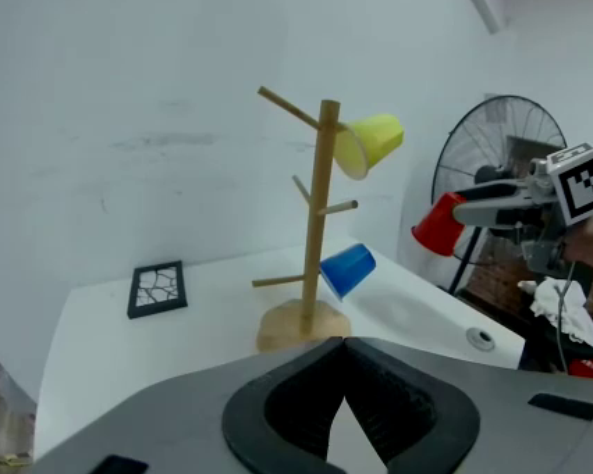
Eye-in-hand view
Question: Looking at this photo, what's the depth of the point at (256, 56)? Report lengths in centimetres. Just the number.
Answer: 39

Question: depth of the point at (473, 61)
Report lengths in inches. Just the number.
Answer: 27

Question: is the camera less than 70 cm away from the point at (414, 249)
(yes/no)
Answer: No.

